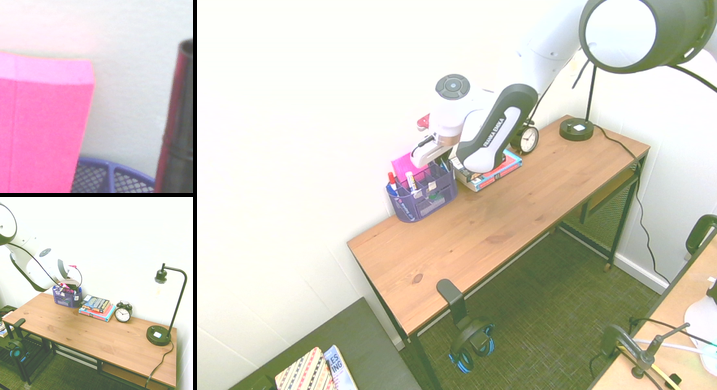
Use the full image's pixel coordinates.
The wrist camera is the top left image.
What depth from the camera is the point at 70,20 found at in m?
0.128

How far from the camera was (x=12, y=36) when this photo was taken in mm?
130

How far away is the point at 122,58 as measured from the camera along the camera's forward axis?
142 millimetres

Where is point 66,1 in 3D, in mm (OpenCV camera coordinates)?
(-8, -24, 124)

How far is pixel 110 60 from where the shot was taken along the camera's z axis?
0.142 metres

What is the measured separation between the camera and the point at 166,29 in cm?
13.5

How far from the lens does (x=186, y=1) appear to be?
0.128 m

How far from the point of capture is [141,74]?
0.148 meters

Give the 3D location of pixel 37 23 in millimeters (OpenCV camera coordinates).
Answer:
(-16, -19, 128)

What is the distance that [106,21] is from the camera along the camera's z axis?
130 millimetres

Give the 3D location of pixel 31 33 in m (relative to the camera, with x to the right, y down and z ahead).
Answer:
(-0.017, -0.017, 0.130)

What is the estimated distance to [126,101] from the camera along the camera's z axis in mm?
157
